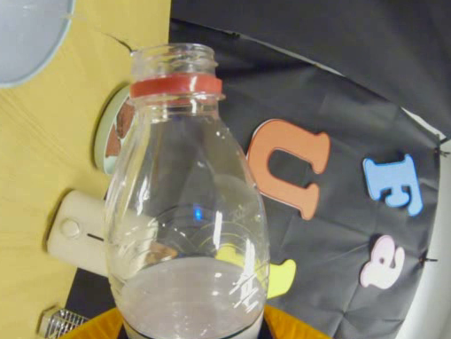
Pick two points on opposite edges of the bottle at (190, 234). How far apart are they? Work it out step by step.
True size ≈ 5.7 cm
Endpoints: (105, 240), (267, 230)
Size in pixels = √((267 − 105)² + (240 − 230)²) = 162 px
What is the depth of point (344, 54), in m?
0.918
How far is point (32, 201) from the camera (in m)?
0.389
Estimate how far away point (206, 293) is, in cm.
9.1
